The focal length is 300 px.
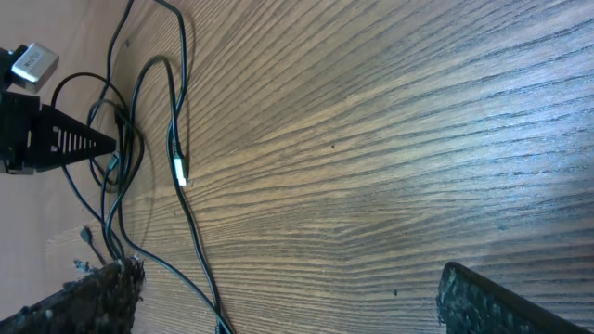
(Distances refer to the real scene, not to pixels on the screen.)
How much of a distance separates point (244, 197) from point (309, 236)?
7.0 centimetres

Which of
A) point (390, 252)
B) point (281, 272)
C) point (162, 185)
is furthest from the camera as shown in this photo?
point (162, 185)

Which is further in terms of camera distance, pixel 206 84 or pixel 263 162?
pixel 206 84

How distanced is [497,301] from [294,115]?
158 mm

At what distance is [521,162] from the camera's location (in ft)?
0.402

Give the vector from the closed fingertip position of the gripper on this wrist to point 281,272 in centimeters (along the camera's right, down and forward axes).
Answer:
(-0.9, 4.1, 11.9)

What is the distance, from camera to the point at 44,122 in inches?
11.93

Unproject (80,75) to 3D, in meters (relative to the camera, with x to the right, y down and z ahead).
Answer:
(-0.406, -0.170, 0.566)

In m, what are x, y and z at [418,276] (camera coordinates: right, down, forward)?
(0.062, 0.056, 0.150)

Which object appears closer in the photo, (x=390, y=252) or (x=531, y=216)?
(x=531, y=216)

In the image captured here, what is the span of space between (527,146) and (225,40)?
0.752 ft

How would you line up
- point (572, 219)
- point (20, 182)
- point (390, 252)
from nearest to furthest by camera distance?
point (572, 219)
point (390, 252)
point (20, 182)

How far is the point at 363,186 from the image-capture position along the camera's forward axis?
171mm

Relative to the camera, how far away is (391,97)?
0.160m

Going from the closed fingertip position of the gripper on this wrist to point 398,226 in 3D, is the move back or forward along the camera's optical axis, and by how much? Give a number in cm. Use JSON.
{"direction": "forward", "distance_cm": 6.3}

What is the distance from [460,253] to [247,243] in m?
0.154

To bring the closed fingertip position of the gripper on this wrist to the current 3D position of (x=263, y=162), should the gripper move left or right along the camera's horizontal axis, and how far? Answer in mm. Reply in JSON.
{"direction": "left", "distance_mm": 23}

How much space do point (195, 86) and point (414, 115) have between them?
216 mm

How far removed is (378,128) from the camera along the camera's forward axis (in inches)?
6.48

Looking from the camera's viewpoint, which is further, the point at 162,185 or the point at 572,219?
the point at 162,185

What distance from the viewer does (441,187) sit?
0.143m

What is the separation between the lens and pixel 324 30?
18.8 centimetres

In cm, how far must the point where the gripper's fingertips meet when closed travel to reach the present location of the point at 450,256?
8.7

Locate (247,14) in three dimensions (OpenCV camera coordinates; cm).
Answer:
(-3.8, -12.0, 23.9)

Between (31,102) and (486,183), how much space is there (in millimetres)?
373

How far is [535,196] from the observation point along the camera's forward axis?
11.9cm

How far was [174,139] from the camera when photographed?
1.020ft
